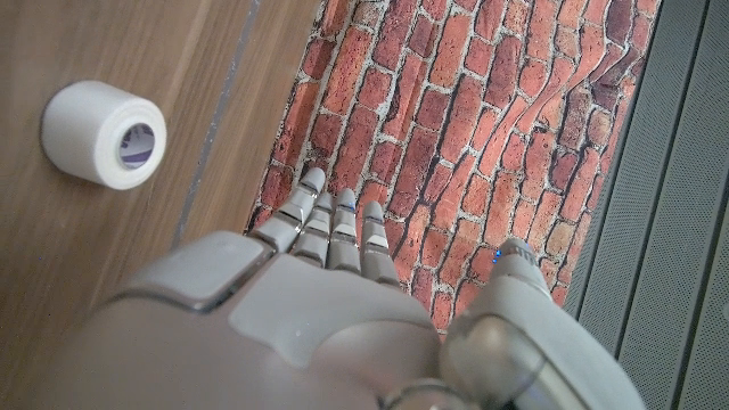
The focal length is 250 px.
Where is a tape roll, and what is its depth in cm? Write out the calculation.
Position in the image: (103, 134)
Edge pixels: (88, 180), (118, 89)
Size in the image = √((118 - 88)² + (180 - 89)²) = 96 px
True size ≈ 5.0 cm
Depth = focal length · true size / size in the image = 250 · 5.0 / 96 = 13.0 cm
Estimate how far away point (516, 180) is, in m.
0.646
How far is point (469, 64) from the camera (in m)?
0.584
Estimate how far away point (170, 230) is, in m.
0.265
